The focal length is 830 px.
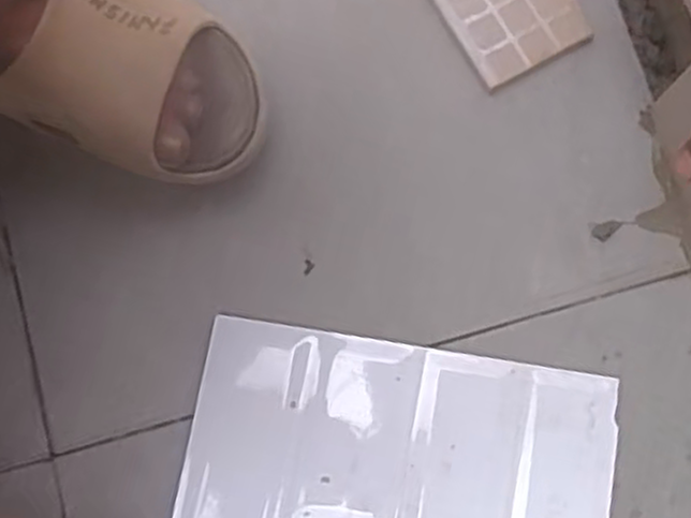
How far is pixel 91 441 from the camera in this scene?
50.5 centimetres

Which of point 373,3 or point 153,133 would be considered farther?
point 373,3

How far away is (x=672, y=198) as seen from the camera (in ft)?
1.687

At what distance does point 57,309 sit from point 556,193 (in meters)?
0.319

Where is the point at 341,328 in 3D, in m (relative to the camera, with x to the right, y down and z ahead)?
(-0.001, 0.042, 0.508)

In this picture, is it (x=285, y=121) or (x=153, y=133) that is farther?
(x=285, y=121)

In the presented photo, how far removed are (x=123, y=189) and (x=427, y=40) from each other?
21.7 cm

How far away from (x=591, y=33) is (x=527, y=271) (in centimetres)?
16.9

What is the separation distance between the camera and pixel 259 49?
0.560 meters

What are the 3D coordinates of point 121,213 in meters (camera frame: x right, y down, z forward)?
(-0.137, -0.028, 0.532)

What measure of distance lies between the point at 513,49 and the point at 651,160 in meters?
0.116

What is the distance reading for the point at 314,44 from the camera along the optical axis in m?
0.559

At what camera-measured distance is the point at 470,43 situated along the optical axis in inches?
21.36

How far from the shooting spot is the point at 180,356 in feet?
1.681

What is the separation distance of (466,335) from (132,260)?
0.210 metres

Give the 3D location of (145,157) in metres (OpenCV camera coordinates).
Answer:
(-0.115, -0.060, 0.500)

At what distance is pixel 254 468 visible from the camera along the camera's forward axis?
0.490 metres

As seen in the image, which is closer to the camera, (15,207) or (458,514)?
(458,514)

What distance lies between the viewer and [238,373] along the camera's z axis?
505mm

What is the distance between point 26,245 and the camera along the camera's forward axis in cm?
53.5

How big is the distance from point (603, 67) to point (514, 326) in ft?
0.611
